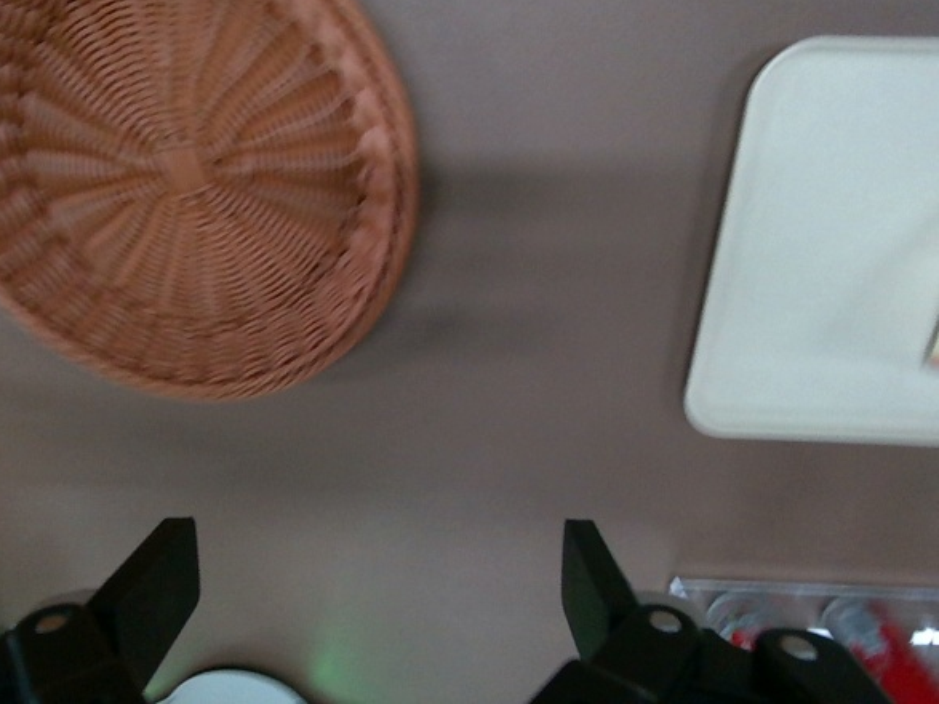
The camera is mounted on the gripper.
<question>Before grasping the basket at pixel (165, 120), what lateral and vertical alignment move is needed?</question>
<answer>150 millimeters to the left, then 142 millimeters up</answer>
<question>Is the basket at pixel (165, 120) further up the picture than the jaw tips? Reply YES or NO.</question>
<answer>YES</answer>
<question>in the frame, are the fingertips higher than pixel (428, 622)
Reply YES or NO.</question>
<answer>YES</answer>
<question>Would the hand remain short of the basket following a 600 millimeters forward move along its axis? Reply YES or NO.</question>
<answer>NO</answer>
